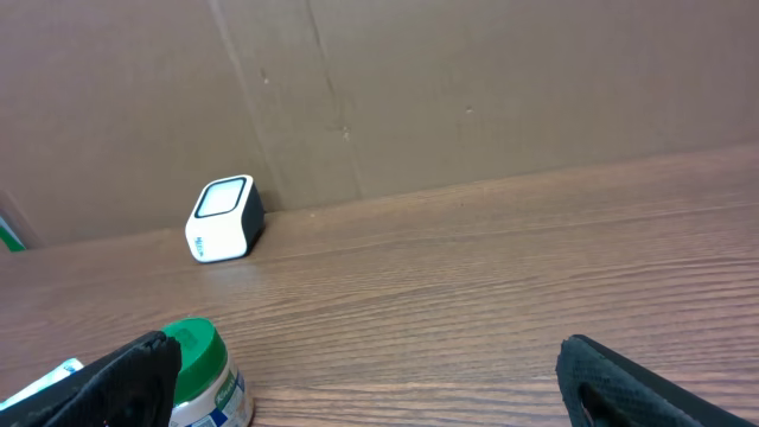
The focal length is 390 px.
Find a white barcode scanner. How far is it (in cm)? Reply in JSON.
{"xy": [225, 223], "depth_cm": 55.0}
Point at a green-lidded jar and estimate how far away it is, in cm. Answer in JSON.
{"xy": [211, 401], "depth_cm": 26.4}
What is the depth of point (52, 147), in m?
0.730
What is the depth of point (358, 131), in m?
0.609
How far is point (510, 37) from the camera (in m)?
0.512
